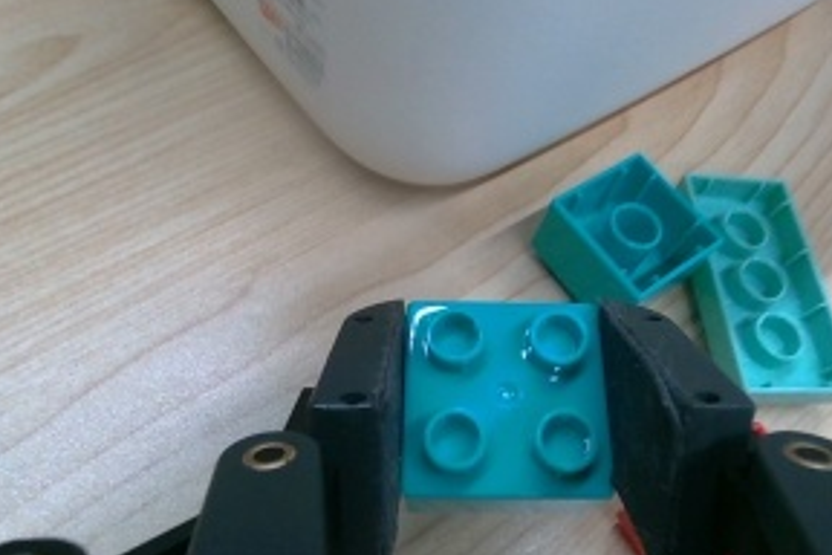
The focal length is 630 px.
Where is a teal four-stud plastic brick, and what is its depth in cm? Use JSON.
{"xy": [504, 440], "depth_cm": 9.6}
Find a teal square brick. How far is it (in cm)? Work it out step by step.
Pixel: (625, 238)
Endpoints: (563, 286), (677, 188)
Span in the image = √((677 - 563)² + (286 - 188)²) = 150 px
Real span ≈ 3.7 cm
Depth = focal length × real span / span in the image = 630 × 3.7 / 150 = 15.5 cm
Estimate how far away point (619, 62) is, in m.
0.155
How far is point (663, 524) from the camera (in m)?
0.078
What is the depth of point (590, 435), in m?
0.095
